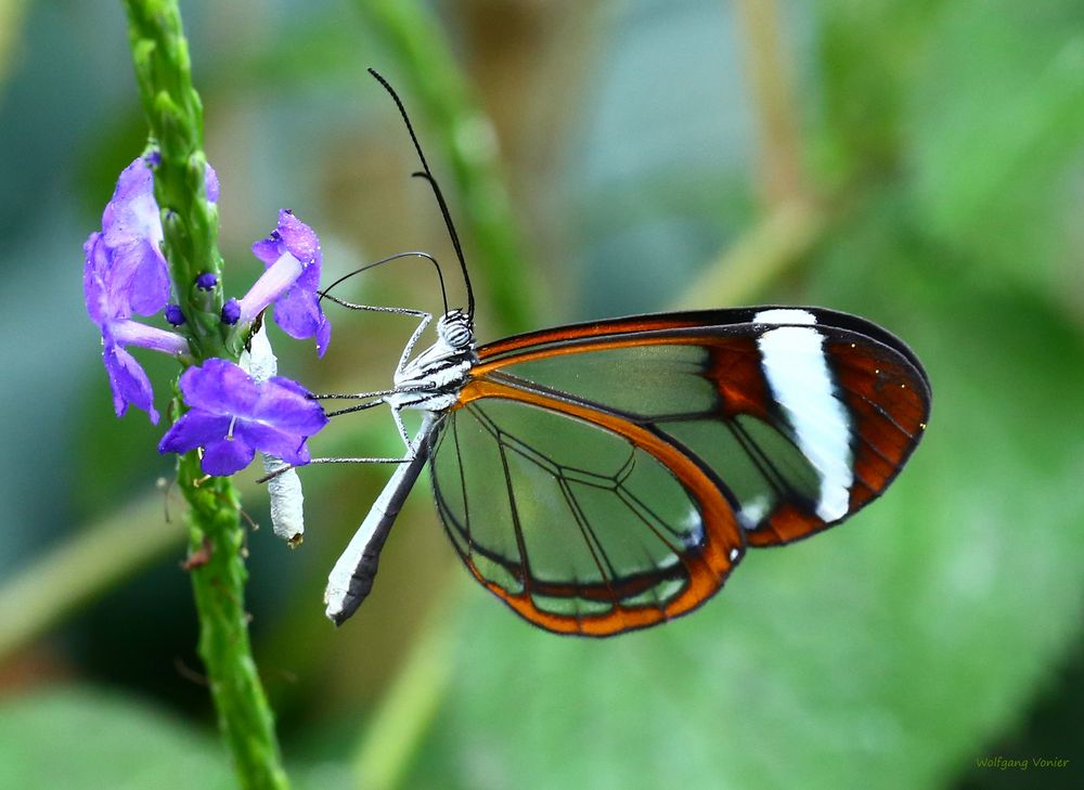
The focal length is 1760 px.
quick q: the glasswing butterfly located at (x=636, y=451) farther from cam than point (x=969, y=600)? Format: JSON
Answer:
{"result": false}
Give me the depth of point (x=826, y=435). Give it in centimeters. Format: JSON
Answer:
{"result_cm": 10.2}
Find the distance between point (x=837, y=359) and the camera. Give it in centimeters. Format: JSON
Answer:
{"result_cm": 10.0}
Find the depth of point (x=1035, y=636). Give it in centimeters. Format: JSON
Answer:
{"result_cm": 13.6}
